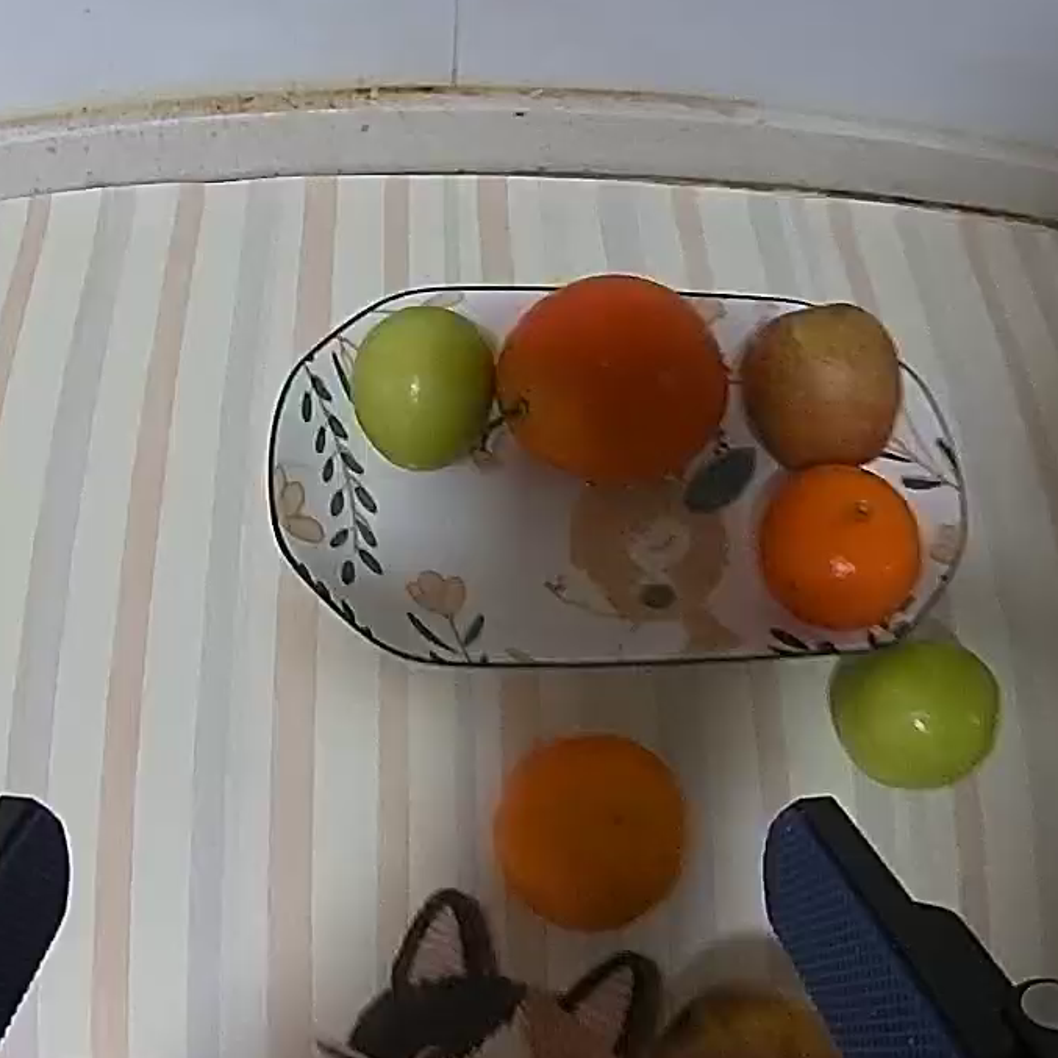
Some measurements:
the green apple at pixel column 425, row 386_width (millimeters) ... 50
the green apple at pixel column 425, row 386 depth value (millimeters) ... 320
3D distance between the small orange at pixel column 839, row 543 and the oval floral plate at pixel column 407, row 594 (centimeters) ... 15.1
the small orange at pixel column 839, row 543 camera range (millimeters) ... 298
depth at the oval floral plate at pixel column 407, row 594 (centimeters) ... 33.6
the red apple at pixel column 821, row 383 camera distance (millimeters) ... 315
